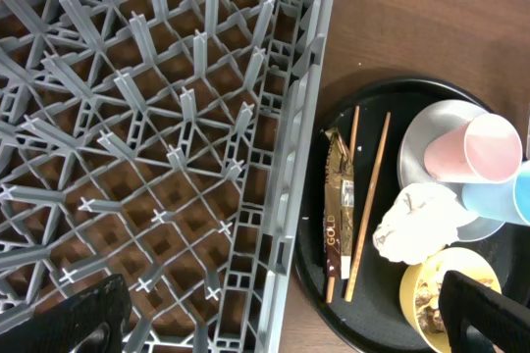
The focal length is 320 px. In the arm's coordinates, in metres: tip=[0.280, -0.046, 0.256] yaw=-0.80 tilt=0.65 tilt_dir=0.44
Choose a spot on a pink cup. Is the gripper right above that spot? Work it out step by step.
Pink cup: at (473, 155)
Spot straight below the gripper: (227, 242)
Error right in the picture ≈ 0.253 m
Error up in the picture ≈ 0.096 m
Picture right, in the arm's axes = (cos(yaw), sin(yaw)) = (cos(-0.80), sin(-0.80)) = (0.697, -0.717)
Picture up, in the arm's axes = (-sin(yaw), cos(yaw)) = (0.717, 0.697)
Move = error right × picture right + error up × picture up = 0.253 × (0.697, -0.717) + 0.096 × (0.717, 0.697) = (0.245, -0.114) m
Goal = tip + move = (0.280, -0.046) + (0.245, -0.114) = (0.525, -0.160) m
Length of the move = √(0.245² + (-0.114)²) = 0.270 m
Lined up (within 0.02 m)? 0.270 ≥ 0.02, so no
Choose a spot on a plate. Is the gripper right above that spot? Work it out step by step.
Plate: at (447, 114)
Spot straight below the gripper: (227, 242)
Error right in the picture ≈ 0.277 m
Error up in the picture ≈ 0.166 m
Picture right, in the arm's axes = (cos(yaw), sin(yaw)) = (cos(-0.80), sin(-0.80)) = (0.697, -0.717)
Picture up, in the arm's axes = (-sin(yaw), cos(yaw)) = (0.717, 0.697)
Move = error right × picture right + error up × picture up = 0.277 × (0.697, -0.717) + 0.166 × (0.717, 0.697) = (0.312, -0.083) m
Goal = tip + move = (0.280, -0.046) + (0.312, -0.083) = (0.592, -0.129) m
Length of the move = √(0.312² + (-0.083)²) = 0.323 m
Lined up (within 0.02 m)? 0.323 ≥ 0.02, so no
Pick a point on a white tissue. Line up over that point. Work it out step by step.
White tissue: at (416, 229)
Spot straight below the gripper: (227, 242)
Error right in the picture ≈ 0.204 m
Error up in the picture ≈ 0.015 m
Picture right, in the arm's axes = (cos(yaw), sin(yaw)) = (cos(-0.80), sin(-0.80)) = (0.697, -0.717)
Picture up, in the arm's axes = (-sin(yaw), cos(yaw)) = (0.717, 0.697)
Move = error right × picture right + error up × picture up = 0.204 × (0.697, -0.717) + 0.015 × (0.717, 0.697) = (0.153, -0.136) m
Goal = tip + move = (0.280, -0.046) + (0.153, -0.136) = (0.433, -0.182) m
Length of the move = √(0.153² + (-0.136)²) = 0.205 m
Lined up already (within 0.02 m)? 0.205 ≥ 0.02, so no
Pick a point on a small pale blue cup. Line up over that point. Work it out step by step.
Small pale blue cup: at (523, 201)
Spot straight below the gripper: (227, 242)
Error right in the picture ≈ 0.332 m
Error up in the picture ≈ 0.049 m
Picture right, in the arm's axes = (cos(yaw), sin(yaw)) = (cos(-0.80), sin(-0.80)) = (0.697, -0.717)
Picture up, in the arm's axes = (-sin(yaw), cos(yaw)) = (0.717, 0.697)
Move = error right × picture right + error up × picture up = 0.332 × (0.697, -0.717) + 0.049 × (0.717, 0.697) = (0.267, -0.204) m
Goal = tip + move = (0.280, -0.046) + (0.267, -0.204) = (0.547, -0.250) m
Length of the move = √(0.267² + (-0.204)²) = 0.336 m
Lined up already (within 0.02 m)? 0.336 ≥ 0.02, so no
